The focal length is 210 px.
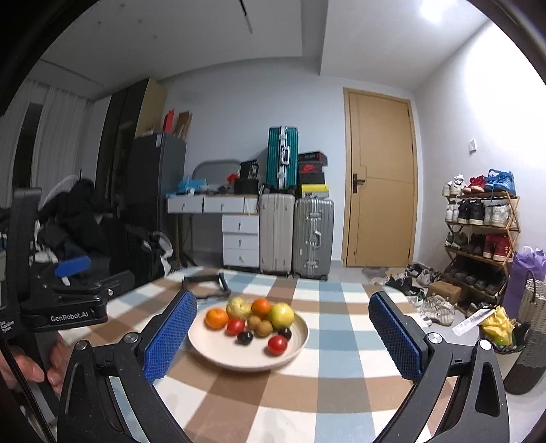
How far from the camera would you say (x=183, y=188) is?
206.7cm

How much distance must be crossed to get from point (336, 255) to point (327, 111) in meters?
1.76

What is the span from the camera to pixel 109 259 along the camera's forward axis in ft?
1.89

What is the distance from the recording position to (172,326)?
7.9 cm

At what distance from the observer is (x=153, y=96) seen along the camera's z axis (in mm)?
1976

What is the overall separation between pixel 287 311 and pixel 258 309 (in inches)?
2.31

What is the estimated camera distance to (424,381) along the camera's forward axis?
4.2 cm

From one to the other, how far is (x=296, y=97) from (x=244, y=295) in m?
2.52

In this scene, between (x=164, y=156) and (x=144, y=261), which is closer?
(x=144, y=261)

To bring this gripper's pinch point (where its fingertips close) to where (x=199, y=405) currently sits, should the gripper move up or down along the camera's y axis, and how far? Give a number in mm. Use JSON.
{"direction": "down", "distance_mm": 161}

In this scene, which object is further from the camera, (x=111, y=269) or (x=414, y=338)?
(x=111, y=269)

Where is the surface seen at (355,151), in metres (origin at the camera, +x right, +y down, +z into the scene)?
(0.854, -0.989, 2.230)

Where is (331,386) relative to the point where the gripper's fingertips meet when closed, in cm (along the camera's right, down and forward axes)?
(6.3, 16.1, 8.7)

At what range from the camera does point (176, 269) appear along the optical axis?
2044 millimetres

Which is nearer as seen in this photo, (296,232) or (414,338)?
(414,338)

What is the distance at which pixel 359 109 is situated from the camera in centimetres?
214.8

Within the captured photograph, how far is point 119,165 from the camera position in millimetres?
1980

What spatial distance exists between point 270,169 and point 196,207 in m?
0.80

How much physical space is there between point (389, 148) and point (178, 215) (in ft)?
8.75

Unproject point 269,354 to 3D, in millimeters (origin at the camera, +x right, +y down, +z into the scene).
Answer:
(-20, 182, 282)

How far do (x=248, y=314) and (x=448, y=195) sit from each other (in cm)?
184.1

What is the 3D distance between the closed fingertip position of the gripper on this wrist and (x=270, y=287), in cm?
45.8

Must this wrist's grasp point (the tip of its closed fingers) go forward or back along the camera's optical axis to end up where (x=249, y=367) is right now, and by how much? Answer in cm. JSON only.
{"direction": "forward", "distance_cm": 9.3}

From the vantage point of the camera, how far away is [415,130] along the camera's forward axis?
211.5 cm

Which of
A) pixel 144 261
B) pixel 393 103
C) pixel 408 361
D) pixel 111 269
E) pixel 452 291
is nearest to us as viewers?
pixel 408 361

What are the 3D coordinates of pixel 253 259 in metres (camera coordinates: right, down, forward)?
(-0.282, 0.223, 1.963)

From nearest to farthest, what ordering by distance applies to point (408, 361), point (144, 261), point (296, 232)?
1. point (408, 361)
2. point (144, 261)
3. point (296, 232)
